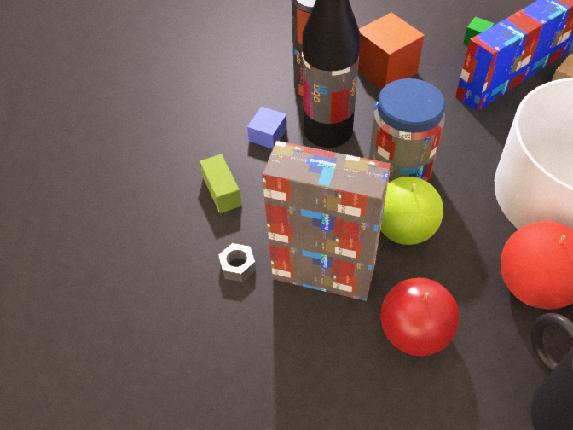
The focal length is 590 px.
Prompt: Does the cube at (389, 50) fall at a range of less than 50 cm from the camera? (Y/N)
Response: N.

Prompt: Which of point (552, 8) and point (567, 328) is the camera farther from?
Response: Point (552, 8).

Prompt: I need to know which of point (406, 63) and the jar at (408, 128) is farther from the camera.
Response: Point (406, 63).

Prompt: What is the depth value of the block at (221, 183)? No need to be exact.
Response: Around 63 cm.

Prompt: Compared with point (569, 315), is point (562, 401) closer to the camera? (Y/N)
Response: Y.

